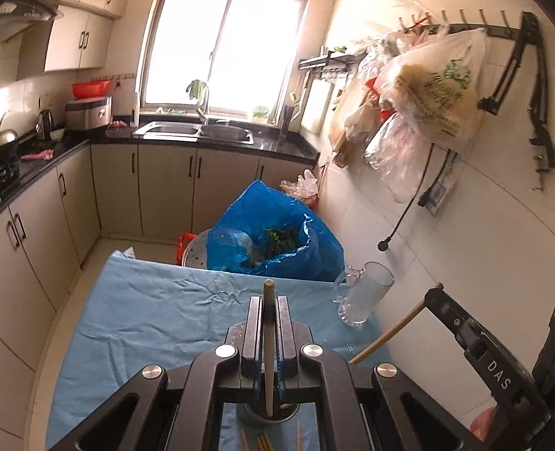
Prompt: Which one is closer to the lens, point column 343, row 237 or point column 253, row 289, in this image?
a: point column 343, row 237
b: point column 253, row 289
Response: b: point column 253, row 289

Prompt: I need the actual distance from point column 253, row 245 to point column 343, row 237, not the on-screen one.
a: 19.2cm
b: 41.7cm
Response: b: 41.7cm

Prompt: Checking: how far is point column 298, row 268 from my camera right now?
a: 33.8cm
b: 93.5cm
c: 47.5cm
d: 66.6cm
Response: d: 66.6cm

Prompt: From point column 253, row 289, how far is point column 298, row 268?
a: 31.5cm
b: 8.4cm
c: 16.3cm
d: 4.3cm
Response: c: 16.3cm

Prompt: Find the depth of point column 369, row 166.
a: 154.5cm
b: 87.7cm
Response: b: 87.7cm

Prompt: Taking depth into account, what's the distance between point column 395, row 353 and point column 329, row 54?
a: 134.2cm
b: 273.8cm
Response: a: 134.2cm

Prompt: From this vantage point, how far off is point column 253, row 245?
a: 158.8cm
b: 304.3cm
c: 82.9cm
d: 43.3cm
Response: c: 82.9cm

